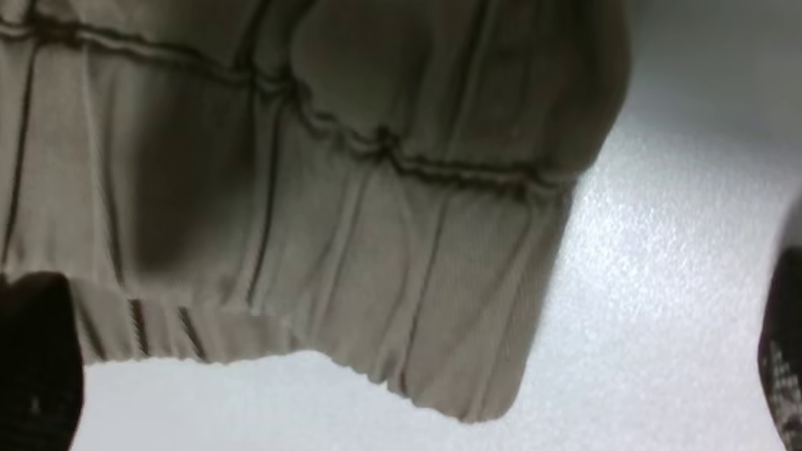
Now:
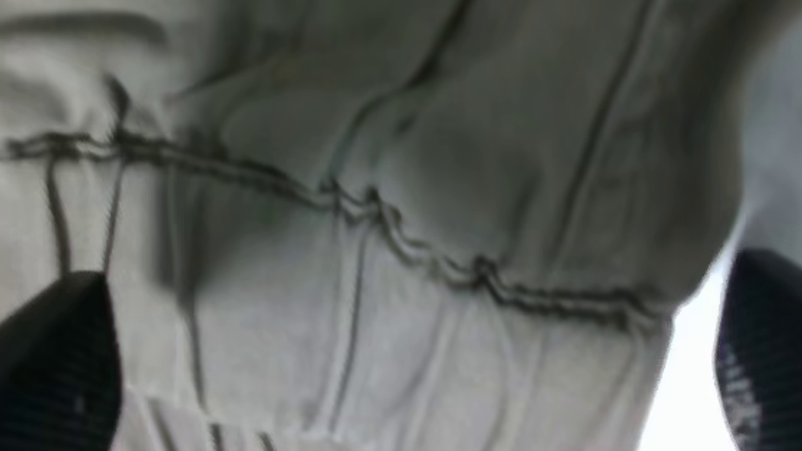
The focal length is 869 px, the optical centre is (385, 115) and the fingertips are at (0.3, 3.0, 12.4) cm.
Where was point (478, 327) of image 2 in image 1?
[381, 197]
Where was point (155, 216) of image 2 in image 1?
[71, 97]
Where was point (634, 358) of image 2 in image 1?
[531, 227]
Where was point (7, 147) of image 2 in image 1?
out of view
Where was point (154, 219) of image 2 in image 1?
[69, 100]
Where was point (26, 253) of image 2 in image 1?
out of view
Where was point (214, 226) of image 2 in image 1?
[130, 106]
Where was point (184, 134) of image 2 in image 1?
[99, 15]
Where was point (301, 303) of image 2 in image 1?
[217, 180]
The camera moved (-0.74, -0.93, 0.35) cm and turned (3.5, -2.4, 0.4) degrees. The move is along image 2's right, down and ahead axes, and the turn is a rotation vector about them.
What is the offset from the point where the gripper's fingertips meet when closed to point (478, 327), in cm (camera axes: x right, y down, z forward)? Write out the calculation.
Same point in image 1: (381, 197)
Lens distortion: small
Without the rotation = (381, 197) rotated by (-3.5, 2.4, -0.4) degrees = (418, 251)
Shift in y = 251 − 327 = -76 px
Pixels from centre = 251 − 115 = 136 px
Depth = (focal length × move down − pixels from centre × move ahead) ÷ shift = (869 × (-0.93) − 136 × 0.35) ÷ (-76) = (-808.17 − 47.6) ÷ (-76) = -855.77 ÷ (-76) = 11.3 cm
Right of the camera = (x − centre x) × depth ÷ focal length = (478 − 385) × 11.3 ÷ 869 = 1.2 cm
Down from the camera = (y − centre y) × depth ÷ focal length = (327 − 115) × 11.3 ÷ 869 = 2.8 cm
From the fingertips = (right, down, depth) − fingertips = (1.2, 2.8, 11.3) − (0.3, 3.0, 12.4) = (0.9, -0.2, -1.1) cm
Would closing now pinch that exact spot? yes
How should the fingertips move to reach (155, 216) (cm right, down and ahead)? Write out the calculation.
Same point in image 1: (71, 97)
Lens distortion: small
Without the rotation = (71, 97) rotated by (-3.5, 2.4, -0.4) degrees = (111, 152)
Shift in y = 152 − 216 = -64 px
Pixels from centre = 152 − 115 = 37 px
Depth = (focal length × move down − pixels from centre × move ahead) ÷ shift = (869 × (-0.93) − 37 × 0.35) ÷ (-64) = (-808.17 − 12.95) ÷ (-64) = -821.12 ÷ (-64) = 12.8 cm
Right of the camera = (x − centre x) × depth ÷ focal length = (155 − 385) × 12.8 ÷ 869 = -3.4 cm
Down from the camera = (y − centre y) × depth ÷ focal length = (216 − 115) × 12.8 ÷ 869 = 1.5 cm
From the fingertips = (right, down, depth) − fingertips = (-3.4, 1.5, 12.8) − (0.3, 3.0, 12.4) = (-3.7, -1.5, 0.4) cm
Would closing now pinch that exact spot? maybe
